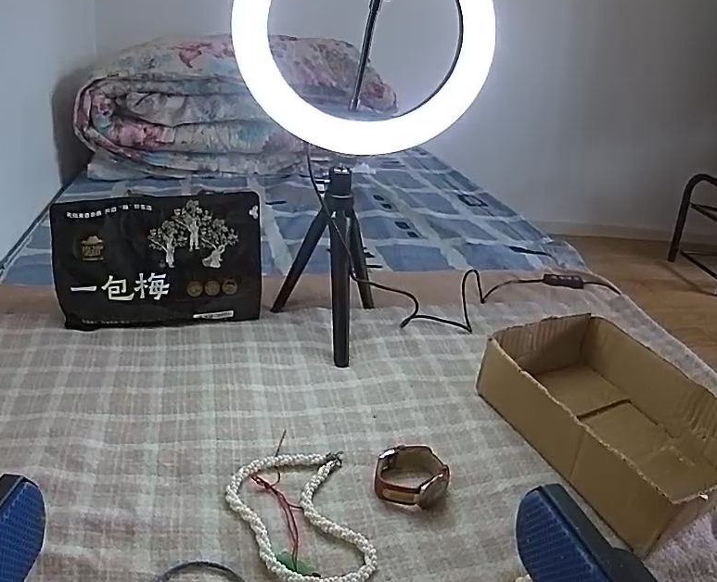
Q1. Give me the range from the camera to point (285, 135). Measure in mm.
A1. about 1294 mm

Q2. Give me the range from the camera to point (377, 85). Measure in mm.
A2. about 1247 mm

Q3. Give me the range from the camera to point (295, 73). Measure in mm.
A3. about 1205 mm

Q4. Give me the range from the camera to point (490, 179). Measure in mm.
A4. about 2004 mm

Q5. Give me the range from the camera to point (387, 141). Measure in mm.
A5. about 571 mm

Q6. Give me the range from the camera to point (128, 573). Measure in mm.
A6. about 321 mm

